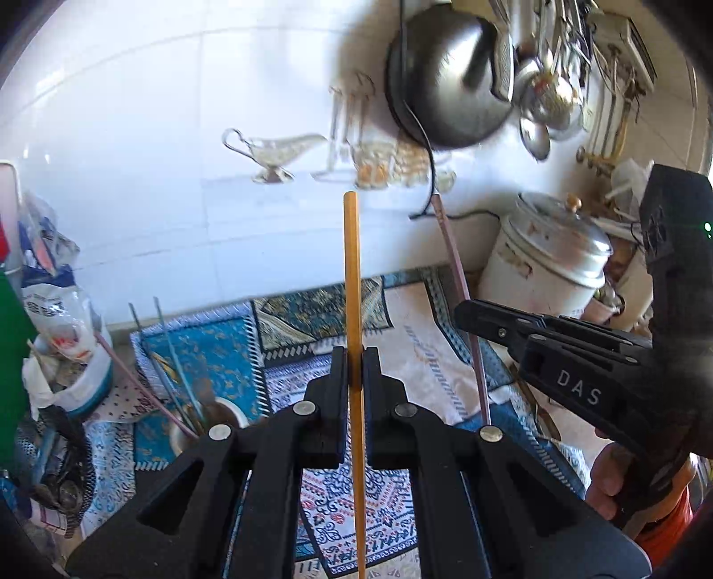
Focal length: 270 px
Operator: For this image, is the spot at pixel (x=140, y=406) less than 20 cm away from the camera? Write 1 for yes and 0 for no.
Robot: 0
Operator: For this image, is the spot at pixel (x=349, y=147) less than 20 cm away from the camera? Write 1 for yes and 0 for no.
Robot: 0
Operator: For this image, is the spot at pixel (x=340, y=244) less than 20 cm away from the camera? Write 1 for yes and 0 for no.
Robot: 0
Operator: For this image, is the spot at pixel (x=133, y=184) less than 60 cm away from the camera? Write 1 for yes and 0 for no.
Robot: 1
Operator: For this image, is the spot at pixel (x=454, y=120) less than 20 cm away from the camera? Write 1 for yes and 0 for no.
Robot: 0
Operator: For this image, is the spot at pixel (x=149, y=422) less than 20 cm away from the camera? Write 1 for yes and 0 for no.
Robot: 0
